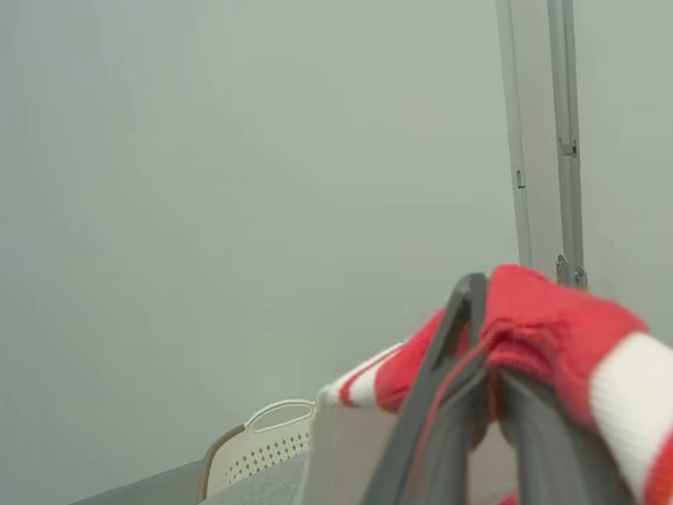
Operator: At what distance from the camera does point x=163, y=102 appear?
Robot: Close to 64.4 cm.
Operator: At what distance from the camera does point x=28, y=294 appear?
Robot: Close to 68.8 cm.
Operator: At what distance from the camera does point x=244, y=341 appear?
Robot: Close to 77.2 cm.
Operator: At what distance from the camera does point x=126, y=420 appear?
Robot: Close to 77.0 cm.
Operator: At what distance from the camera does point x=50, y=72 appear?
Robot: Close to 63.6 cm.
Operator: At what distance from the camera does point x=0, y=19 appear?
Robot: Close to 61.9 cm.
